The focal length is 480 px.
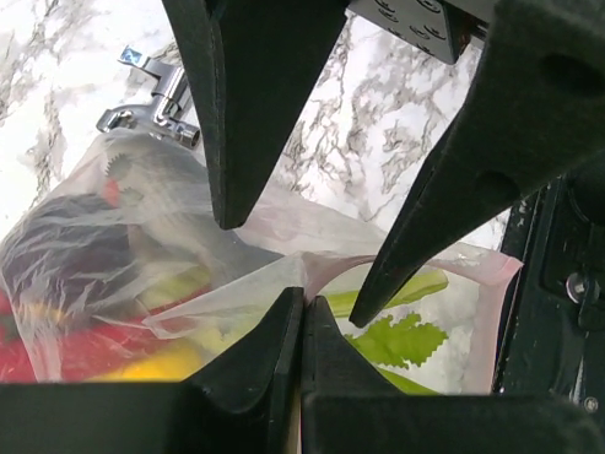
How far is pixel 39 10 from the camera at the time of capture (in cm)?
46.8

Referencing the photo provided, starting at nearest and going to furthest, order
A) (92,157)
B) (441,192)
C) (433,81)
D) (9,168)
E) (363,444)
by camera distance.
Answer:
(363,444)
(441,192)
(92,157)
(9,168)
(433,81)

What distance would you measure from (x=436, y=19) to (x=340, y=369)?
0.08 metres

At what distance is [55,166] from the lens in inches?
16.51

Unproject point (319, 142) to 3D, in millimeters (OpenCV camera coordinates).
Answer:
(16, -77, 443)

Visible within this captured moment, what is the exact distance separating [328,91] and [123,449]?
1.496 ft

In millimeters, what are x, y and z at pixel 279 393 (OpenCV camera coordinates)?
(-4, 27, 76)

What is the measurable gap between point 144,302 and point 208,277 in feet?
0.13

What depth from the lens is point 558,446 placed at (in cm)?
3.0

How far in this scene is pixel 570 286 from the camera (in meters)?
0.41

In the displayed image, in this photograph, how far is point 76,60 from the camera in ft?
1.49

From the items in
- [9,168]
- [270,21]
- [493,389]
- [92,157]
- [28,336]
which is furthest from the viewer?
[9,168]

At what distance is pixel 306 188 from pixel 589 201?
250mm

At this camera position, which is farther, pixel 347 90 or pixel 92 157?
pixel 347 90

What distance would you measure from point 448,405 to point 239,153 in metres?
0.11

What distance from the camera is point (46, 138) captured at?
42.7 cm

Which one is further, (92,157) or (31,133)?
(31,133)

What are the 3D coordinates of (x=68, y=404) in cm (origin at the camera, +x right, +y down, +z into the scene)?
(-1.6, 1.2, 3.3)

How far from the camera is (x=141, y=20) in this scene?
1.548ft

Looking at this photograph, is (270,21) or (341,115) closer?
(270,21)

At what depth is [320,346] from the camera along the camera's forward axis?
0.317 ft

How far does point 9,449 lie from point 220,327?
263 millimetres

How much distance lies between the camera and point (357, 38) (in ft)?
1.58
